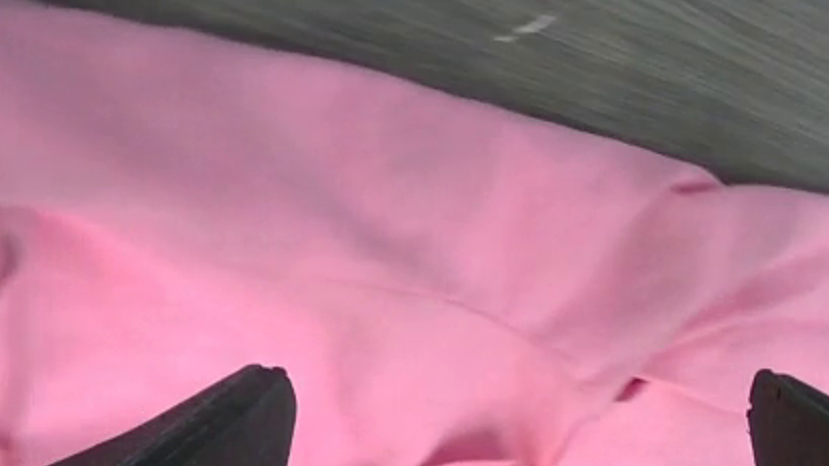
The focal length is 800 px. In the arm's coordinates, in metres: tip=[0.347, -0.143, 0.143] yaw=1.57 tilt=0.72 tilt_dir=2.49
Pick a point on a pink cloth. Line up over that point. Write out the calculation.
Pink cloth: at (523, 315)
Going straight down, the gripper lands at: (342, 237)
Gap right in the image ≈ 0.067 m
Gap up in the image ≈ -0.040 m
Image right, in the arm's axes = (cos(yaw), sin(yaw)) = (cos(1.57), sin(1.57)) = (0.001, 1.000)
Image up, in the arm's axes = (-sin(yaw), cos(yaw)) = (-1.000, 0.001)
Move = gap right · image right + gap up · image up = 0.067 · (0.001, 1.000) + (-0.040) · (-1.000, 0.001) = (0.040, 0.067) m
New position = tip + move = (0.347, -0.143) + (0.040, 0.067) = (0.387, -0.076) m
Distance to move = √(0.040² + 0.067²) = 0.078 m
Already lined up (within 0.02 m)? 0.078 ≥ 0.02, so no
